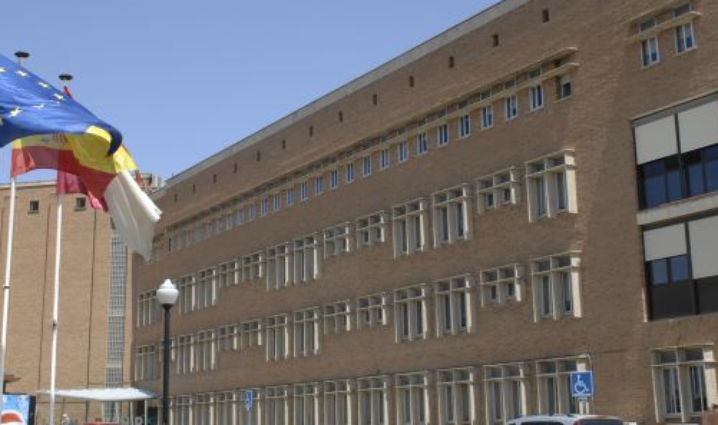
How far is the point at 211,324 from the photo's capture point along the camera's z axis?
56.6m

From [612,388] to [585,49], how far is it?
10.6m

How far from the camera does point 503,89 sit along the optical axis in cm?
3659

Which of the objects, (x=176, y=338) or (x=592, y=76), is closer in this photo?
(x=592, y=76)

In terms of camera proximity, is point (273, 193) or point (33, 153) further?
point (273, 193)

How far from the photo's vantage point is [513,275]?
3547 cm

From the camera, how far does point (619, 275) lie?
3127 cm

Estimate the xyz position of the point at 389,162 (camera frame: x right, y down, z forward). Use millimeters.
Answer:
(1225, -2044, 42953)

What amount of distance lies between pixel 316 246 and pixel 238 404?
10.7m

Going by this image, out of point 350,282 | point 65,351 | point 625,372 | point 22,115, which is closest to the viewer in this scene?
point 22,115

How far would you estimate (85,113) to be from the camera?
17.0 meters

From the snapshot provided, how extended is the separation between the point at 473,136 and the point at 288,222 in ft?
48.2

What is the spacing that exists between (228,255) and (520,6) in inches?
988

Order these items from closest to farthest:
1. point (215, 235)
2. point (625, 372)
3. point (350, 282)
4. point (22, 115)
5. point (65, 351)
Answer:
point (22, 115), point (625, 372), point (350, 282), point (215, 235), point (65, 351)

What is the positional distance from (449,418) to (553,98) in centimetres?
1210

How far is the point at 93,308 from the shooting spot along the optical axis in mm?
74622

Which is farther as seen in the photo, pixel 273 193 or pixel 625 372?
pixel 273 193

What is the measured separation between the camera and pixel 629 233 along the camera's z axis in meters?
31.1

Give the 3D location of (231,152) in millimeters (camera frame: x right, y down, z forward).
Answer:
(-6829, -3222, 56291)

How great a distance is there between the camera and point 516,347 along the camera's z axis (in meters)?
34.9

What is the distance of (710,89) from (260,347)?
28.5 m

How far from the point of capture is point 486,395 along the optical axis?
3588cm

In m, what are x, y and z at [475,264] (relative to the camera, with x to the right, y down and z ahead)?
(4.09, 1.82, 37.20)
